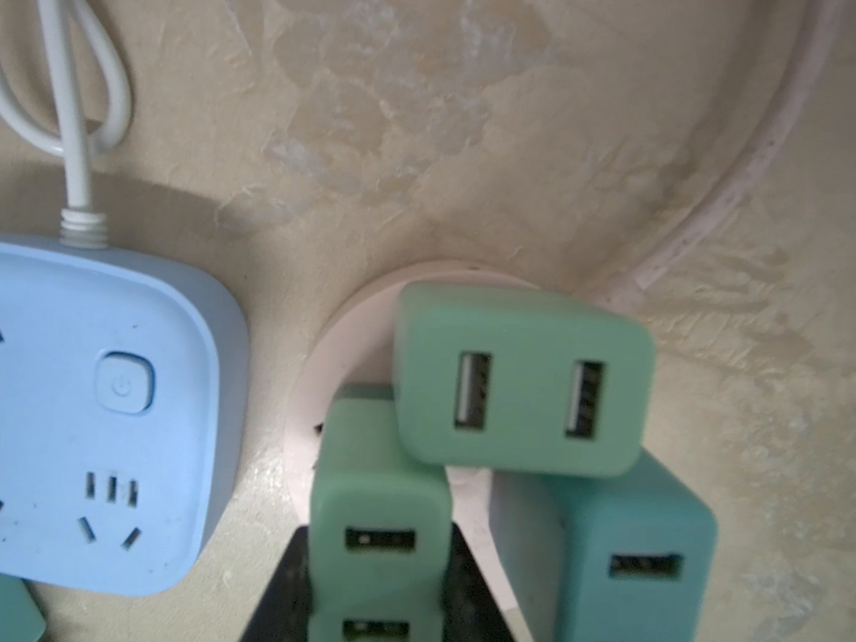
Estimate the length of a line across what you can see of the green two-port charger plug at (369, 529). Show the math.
Real size ≈ 2.5 cm
Endpoints: (309, 527), (451, 533)
Apparent size = sqrt((451 - 309)^2 + (533 - 527)^2) = 142 px
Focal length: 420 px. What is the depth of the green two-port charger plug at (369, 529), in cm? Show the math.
Distance from the camera = focal length * real size / apparent size = 420 * 2.5 / 142 = 7.4 cm
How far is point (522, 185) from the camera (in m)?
0.132
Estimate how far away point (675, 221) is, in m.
0.133
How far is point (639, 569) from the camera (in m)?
0.074
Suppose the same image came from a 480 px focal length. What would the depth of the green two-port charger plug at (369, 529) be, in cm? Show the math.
Distance from the camera = focal length * real size / apparent size = 480 * 2.5 / 142 = 8.5 cm
